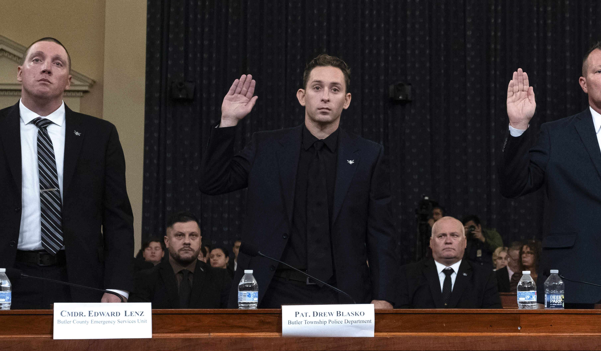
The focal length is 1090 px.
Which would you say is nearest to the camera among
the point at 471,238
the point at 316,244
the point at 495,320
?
the point at 495,320

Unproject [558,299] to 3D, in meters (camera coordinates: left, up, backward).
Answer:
(-0.72, -0.35, -3.03)

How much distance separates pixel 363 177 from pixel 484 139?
7814 millimetres

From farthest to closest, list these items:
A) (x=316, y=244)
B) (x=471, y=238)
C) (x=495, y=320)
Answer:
1. (x=471, y=238)
2. (x=316, y=244)
3. (x=495, y=320)

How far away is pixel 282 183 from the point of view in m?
3.46

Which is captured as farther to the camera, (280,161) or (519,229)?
(519,229)

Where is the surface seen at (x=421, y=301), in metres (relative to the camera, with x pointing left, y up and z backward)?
(-0.61, -0.64, -5.52)

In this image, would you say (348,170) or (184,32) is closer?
(348,170)

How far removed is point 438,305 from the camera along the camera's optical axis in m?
5.48

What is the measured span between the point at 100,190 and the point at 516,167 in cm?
132

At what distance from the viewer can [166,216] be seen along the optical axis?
11.0m

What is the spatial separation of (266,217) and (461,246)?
7.72ft

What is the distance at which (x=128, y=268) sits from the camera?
3510 millimetres

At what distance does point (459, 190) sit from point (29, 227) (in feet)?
26.1

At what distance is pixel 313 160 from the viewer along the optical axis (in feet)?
11.5

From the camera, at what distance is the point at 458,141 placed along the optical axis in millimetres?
11078

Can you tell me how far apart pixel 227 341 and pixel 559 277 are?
1.02 m

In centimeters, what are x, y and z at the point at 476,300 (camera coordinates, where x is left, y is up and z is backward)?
(-88, -63, -544)

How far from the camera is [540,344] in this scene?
8.72 ft

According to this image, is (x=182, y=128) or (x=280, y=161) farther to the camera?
(x=182, y=128)

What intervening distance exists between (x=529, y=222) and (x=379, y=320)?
8.32 meters

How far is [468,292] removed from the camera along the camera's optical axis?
5.45 m

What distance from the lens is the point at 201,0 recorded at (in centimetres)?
1124
